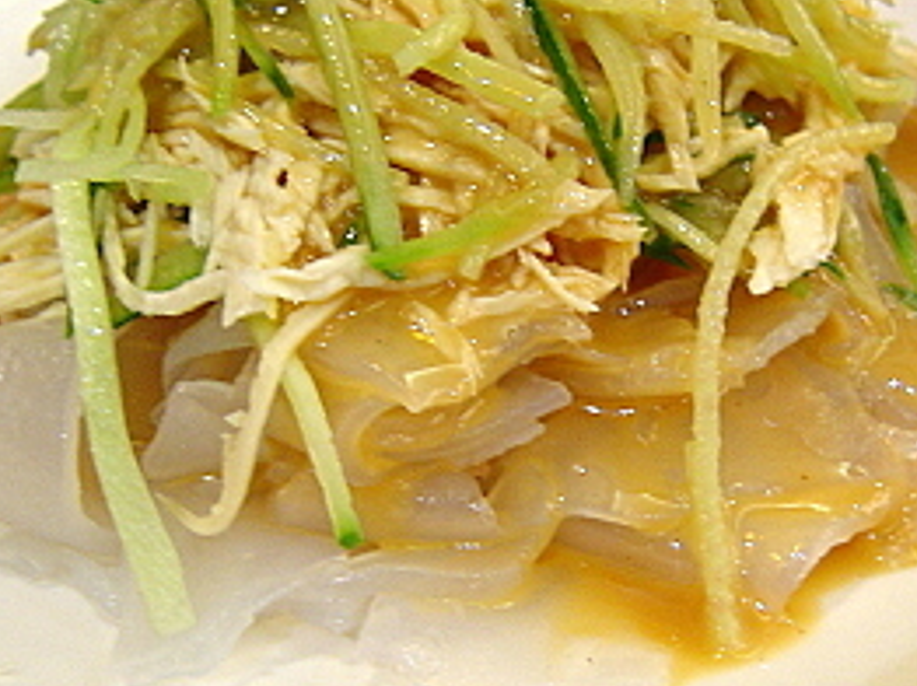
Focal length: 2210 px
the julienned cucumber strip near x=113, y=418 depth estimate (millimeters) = 251
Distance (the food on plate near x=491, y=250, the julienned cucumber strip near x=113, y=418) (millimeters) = 47
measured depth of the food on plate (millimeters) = 251
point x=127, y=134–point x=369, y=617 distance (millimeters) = 65
